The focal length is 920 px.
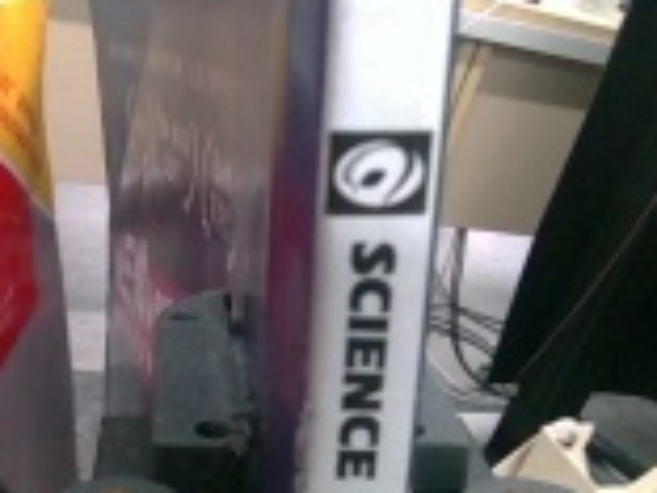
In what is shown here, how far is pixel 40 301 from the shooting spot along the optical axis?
0.180 m

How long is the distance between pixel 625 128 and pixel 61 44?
0.868 m

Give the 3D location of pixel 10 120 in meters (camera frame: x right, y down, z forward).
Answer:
(-0.058, -0.023, 0.162)

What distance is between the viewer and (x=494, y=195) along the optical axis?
1.839 meters

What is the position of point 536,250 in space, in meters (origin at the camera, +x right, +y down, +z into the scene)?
(0.334, 0.010, 1.584)

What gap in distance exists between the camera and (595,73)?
177.7 centimetres

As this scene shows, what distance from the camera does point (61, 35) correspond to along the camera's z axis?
1352 mm

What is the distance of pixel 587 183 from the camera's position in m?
1.533

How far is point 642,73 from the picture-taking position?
1.477 meters

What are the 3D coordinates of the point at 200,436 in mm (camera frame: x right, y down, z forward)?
(-11, 16, 78)

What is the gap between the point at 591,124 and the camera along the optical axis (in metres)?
1.506

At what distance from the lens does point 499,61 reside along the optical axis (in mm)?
1688

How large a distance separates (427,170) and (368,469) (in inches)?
0.87

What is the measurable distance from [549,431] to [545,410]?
136.6cm

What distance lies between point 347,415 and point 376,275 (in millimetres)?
10

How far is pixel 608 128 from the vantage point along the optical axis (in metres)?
1.502
